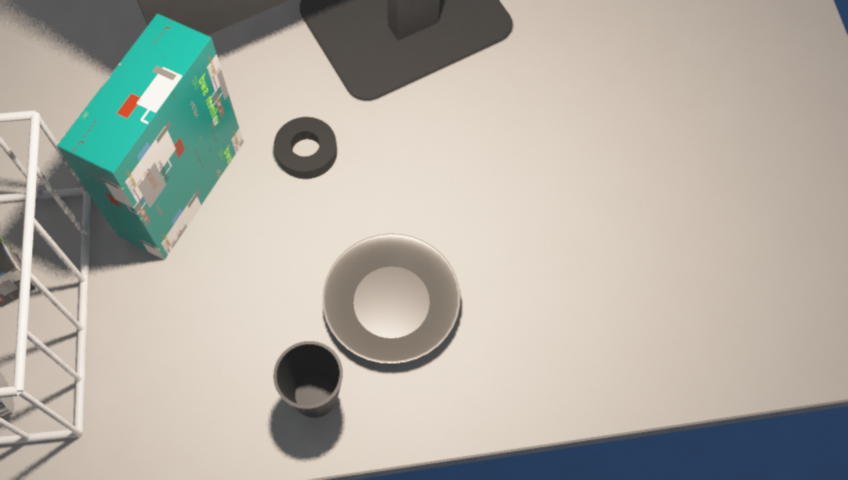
From the viewpoint of this photo, the plate at 391,298 is 39.2 inches away.
From the viewpoint of this photo, the box at 156,136 is 34.4 inches away.
From the viewpoint of this photo, pixel 828,139 is 42.8 inches away.
From the viewpoint of this photo, pixel 335,247 is 40.2 inches away.
From the viewpoint of this photo, the cup at 309,378 is 37.7 inches away.
From the viewpoint of this photo, pixel 282,142 is 41.4 inches away.
Looking through the camera, pixel 399,274 is about 39.6 inches away.
